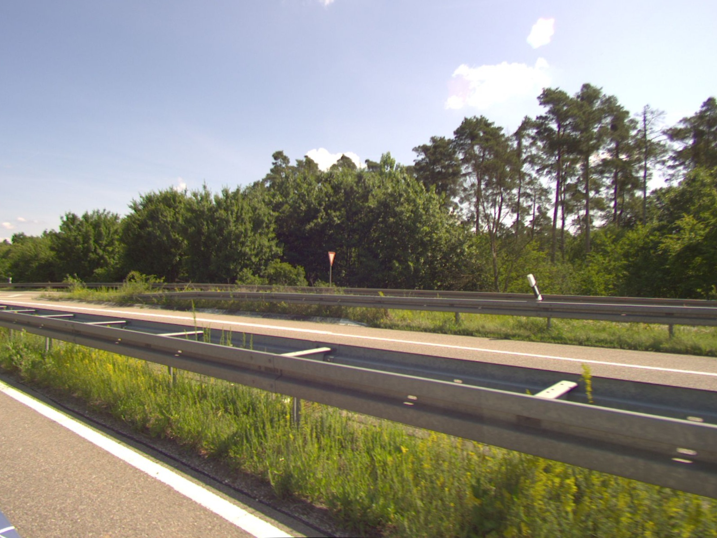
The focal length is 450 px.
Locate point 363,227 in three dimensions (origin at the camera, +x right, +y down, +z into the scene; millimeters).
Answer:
(362, -3253, 36487)

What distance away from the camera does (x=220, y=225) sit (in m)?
32.4

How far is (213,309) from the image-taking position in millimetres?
15357

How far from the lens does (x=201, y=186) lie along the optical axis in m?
33.8

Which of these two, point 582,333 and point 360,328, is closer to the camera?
point 582,333

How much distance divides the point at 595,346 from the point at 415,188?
28205 millimetres

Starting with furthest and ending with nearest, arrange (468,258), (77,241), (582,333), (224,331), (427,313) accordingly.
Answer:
(77,241) > (468,258) > (427,313) > (224,331) > (582,333)

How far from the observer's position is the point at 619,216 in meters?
62.6

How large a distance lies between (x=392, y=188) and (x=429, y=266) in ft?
25.0

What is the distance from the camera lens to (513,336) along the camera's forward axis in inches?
363

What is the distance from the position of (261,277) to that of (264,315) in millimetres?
20737

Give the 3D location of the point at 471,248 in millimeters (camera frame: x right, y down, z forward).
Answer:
(8589, -1556, 35221)

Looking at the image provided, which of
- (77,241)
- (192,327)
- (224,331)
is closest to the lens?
(224,331)

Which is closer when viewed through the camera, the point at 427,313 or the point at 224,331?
the point at 224,331

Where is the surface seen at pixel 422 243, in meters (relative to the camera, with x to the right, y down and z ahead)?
(4.80, -1.90, 34.26)

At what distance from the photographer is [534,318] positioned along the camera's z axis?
10167 mm

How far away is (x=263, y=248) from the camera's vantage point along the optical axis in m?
32.6

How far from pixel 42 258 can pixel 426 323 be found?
50.0 meters

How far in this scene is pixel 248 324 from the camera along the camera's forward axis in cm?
1193

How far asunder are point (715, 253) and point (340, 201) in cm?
2478

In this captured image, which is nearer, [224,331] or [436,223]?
[224,331]

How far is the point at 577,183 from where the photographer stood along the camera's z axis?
56272 millimetres

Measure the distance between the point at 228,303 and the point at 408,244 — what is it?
20541mm
